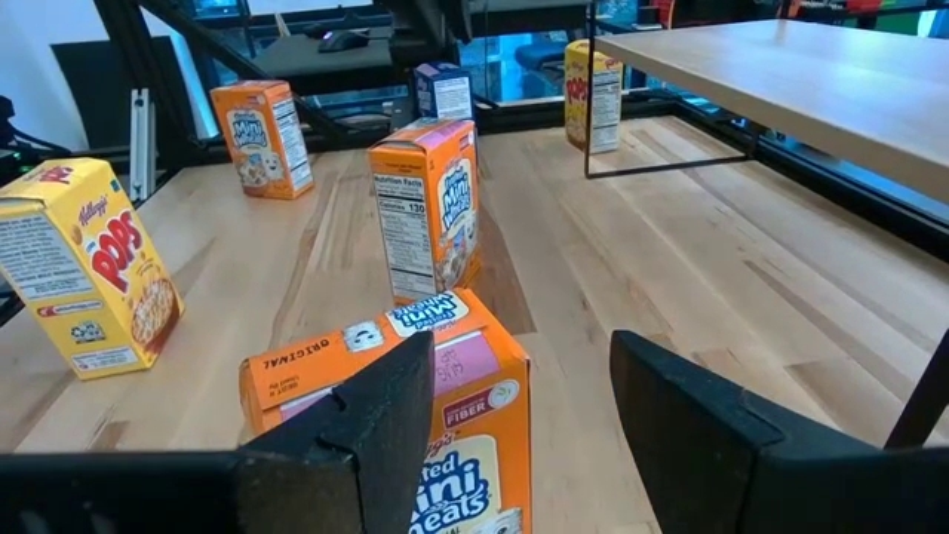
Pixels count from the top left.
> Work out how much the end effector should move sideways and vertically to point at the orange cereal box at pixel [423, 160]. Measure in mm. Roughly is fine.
left: 48; up: 15
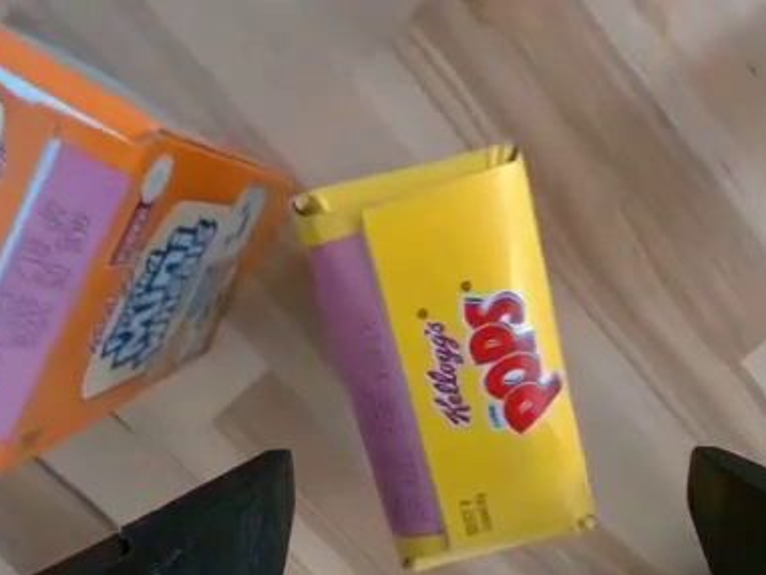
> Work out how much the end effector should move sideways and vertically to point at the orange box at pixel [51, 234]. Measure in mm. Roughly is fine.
left: 75; up: 38
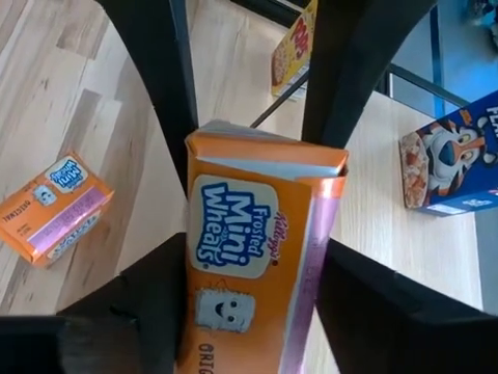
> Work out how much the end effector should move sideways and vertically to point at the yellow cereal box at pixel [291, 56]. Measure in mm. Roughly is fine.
right: 79; up: 62
